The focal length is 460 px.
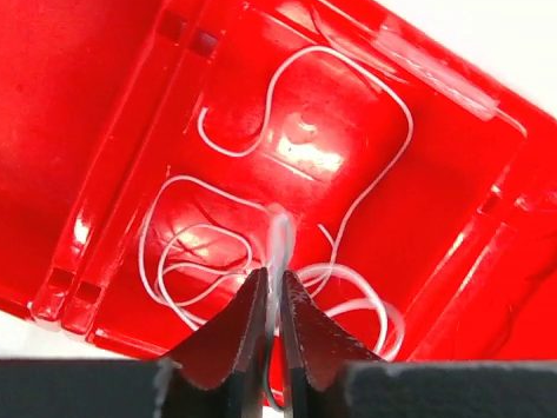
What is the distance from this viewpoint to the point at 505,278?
0.830 ft

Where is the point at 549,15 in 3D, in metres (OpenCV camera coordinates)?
(0.125, -0.089, 0.214)

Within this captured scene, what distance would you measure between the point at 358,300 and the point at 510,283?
0.302 ft

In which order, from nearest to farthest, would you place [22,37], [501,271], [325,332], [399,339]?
[325,332] → [399,339] → [22,37] → [501,271]

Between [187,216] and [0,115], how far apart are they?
0.094 m

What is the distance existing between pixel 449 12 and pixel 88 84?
0.164 meters

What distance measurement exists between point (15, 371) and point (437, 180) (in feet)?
0.627

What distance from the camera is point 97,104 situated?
208 mm

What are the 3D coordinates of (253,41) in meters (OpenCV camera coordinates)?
(-0.011, -0.072, 0.203)

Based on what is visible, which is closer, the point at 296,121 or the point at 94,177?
the point at 94,177

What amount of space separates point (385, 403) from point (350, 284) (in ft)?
0.683

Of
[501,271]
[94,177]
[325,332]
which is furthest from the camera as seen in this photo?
[501,271]

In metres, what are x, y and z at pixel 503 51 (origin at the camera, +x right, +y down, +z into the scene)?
(0.105, -0.074, 0.217)

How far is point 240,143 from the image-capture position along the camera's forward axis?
21.7 cm

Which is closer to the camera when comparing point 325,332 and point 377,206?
point 325,332

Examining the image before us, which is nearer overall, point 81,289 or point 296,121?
point 81,289

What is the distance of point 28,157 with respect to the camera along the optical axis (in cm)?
21.3

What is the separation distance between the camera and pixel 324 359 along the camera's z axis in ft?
0.249

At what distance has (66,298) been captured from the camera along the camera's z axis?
0.153 meters

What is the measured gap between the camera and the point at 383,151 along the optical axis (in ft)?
0.735

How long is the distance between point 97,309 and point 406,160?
0.497ft

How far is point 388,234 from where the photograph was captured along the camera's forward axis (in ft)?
0.738

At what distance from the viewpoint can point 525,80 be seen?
0.732ft
